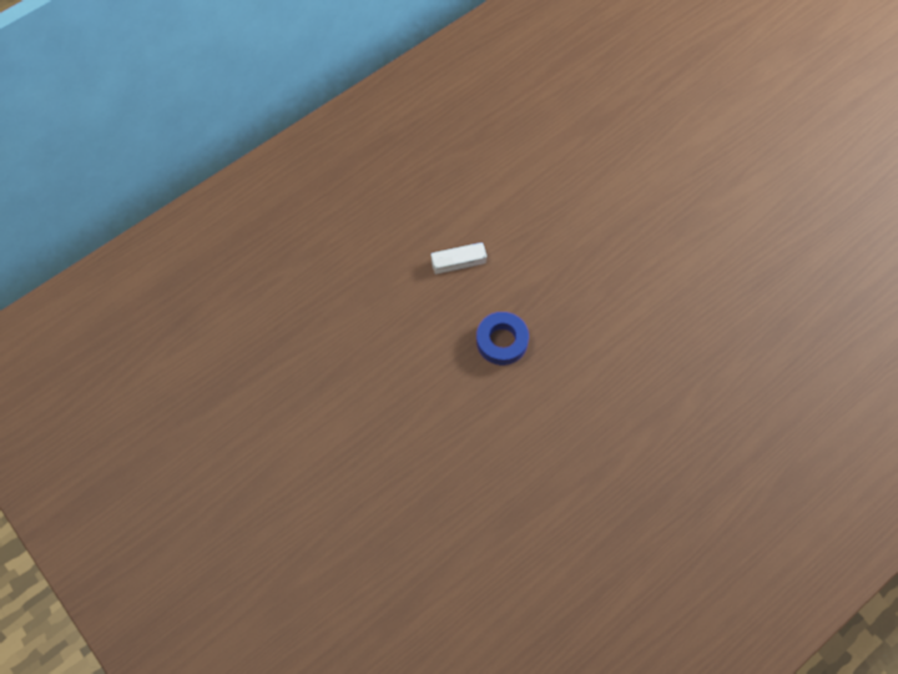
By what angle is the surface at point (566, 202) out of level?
0°
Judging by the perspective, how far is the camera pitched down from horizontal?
66°
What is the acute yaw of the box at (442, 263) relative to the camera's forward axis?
76°
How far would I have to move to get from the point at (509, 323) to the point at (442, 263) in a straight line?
4.4 inches
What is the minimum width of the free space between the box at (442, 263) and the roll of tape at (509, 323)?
3.0 inches
